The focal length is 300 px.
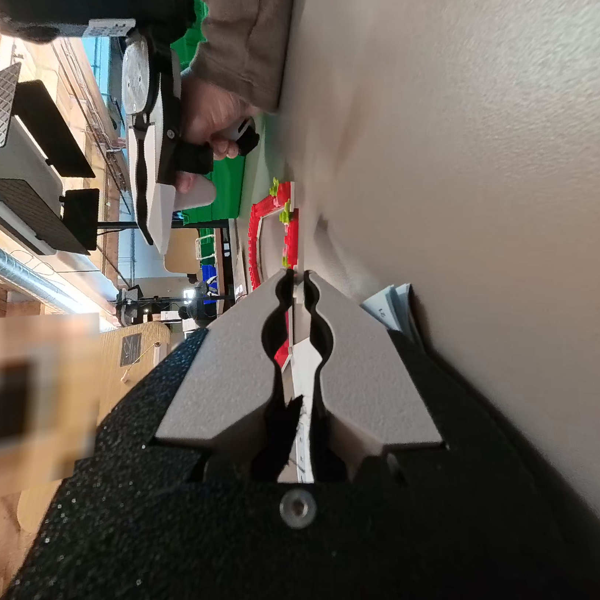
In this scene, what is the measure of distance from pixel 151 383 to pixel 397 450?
6.1 centimetres

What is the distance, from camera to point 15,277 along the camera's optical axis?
2.933 m

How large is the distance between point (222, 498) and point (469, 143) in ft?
0.323

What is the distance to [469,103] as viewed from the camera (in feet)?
0.257

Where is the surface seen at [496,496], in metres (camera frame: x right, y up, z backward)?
(0.036, -0.037, -0.055)

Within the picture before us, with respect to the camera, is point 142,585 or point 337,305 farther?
point 337,305

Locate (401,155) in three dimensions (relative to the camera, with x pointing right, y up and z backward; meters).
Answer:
(0.035, 0.050, -0.105)

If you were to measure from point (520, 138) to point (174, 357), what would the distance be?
10.0 cm

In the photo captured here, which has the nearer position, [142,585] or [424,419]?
[142,585]

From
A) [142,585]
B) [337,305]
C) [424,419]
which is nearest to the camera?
[142,585]

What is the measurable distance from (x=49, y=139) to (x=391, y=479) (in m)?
0.861

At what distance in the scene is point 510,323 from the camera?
7.1 centimetres

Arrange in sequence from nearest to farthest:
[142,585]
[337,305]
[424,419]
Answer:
[142,585] → [424,419] → [337,305]

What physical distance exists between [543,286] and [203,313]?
3.883 meters

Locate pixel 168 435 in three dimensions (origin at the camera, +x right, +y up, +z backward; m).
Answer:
(-0.029, -0.030, -0.064)

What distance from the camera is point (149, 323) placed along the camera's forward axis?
0.639 meters

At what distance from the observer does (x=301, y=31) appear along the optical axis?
19.6cm

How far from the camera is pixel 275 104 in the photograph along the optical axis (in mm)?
255

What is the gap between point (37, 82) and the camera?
52.1 centimetres

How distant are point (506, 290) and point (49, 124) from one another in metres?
0.831

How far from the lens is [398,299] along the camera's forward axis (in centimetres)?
10.3

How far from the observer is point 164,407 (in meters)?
0.070

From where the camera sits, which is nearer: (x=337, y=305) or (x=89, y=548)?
(x=89, y=548)
